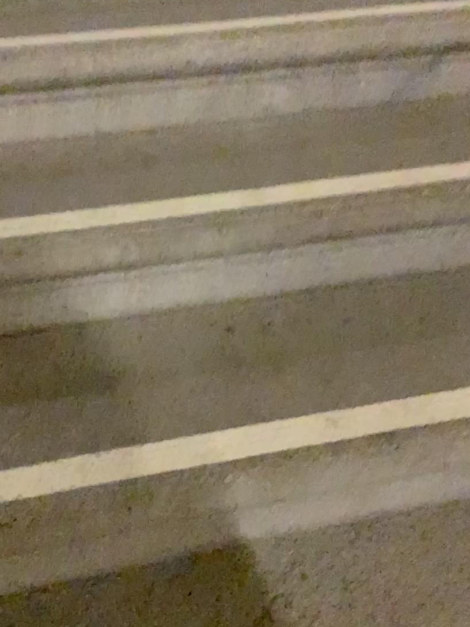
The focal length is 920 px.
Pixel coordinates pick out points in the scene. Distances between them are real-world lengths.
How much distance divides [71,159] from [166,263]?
22 centimetres

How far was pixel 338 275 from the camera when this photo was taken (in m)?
1.34

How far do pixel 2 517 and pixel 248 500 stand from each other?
27 cm

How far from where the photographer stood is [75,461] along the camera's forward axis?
100 cm

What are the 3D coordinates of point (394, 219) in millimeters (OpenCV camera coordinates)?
(223, -131, 1299)

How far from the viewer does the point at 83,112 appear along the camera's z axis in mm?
1428

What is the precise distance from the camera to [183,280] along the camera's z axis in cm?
129

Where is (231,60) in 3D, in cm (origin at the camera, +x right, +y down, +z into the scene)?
(-1, -40, 145)

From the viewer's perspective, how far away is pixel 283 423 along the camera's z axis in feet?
3.45

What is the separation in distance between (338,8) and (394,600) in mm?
990

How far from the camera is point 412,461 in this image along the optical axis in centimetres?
111

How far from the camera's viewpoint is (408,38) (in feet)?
4.98

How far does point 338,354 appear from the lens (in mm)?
1190

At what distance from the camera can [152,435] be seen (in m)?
1.05

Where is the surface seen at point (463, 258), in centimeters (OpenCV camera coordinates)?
(34, -8, 138)

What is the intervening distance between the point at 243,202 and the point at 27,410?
1.28 ft
